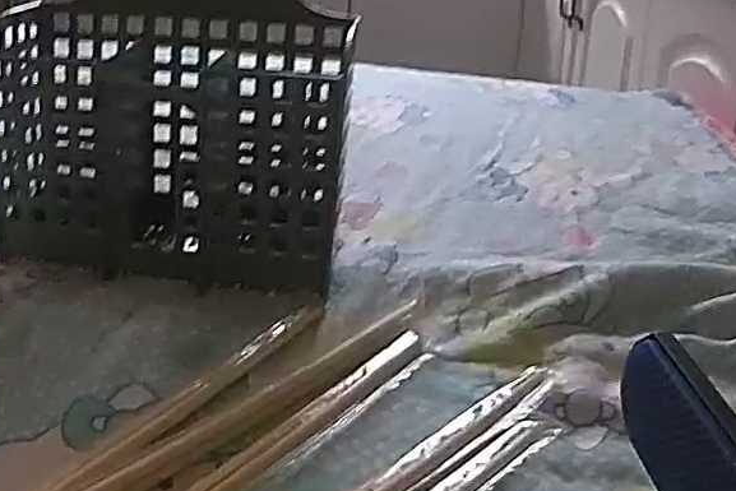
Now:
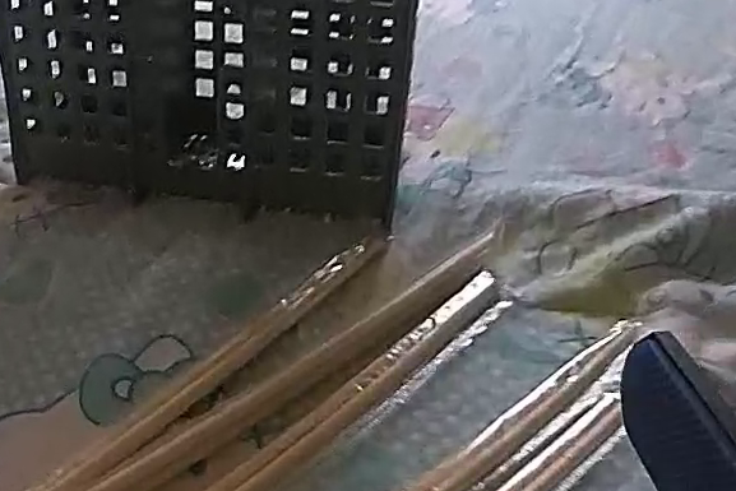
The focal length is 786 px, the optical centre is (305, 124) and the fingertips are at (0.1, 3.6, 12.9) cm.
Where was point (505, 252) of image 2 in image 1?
[427, 317]
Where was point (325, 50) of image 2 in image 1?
[269, 147]
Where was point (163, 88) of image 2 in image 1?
[127, 183]
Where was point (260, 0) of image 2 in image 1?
[214, 104]
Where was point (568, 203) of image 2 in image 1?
[482, 276]
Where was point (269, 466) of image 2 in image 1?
[227, 479]
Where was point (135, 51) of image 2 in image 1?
[104, 148]
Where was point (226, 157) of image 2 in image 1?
[183, 242]
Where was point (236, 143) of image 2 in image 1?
[192, 228]
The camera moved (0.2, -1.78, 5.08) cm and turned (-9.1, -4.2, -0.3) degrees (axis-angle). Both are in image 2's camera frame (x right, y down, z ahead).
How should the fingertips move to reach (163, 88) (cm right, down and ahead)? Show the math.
Same point in image 1: (127, 183)
Lens distortion: too large to triangulate
Depth by eye: about 31.3 cm
Right of the camera = (x - centre x) * depth / focal length = (163 - 305) * 31.3 / 786 = -5.7 cm
Down from the camera = (y - centre y) * depth / focal length = (88 - 124) * 31.3 / 786 = -1.4 cm
Offset = (right, down, depth) - fingertips = (-5.7, -1.4, 31.3) - (0.1, 3.6, 12.9) = (-5.8, -5.0, 18.4) cm
Would the fingertips close on that exact spot? no
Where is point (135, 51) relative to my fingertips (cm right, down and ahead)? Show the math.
Same point in image 1: (104, 148)
Lens distortion: too large to triangulate
Depth by eye: about 30.6 cm
Right of the camera = (x - centre x) * depth / focal length = (135 - 305) * 30.6 / 786 = -6.6 cm
Down from the camera = (y - centre y) * depth / focal length = (51 - 124) * 30.6 / 786 = -2.8 cm
Offset = (right, down, depth) - fingertips = (-6.6, -2.8, 30.6) - (0.1, 3.6, 12.9) = (-6.7, -6.4, 17.7) cm
Would the fingertips close on that exact spot? no
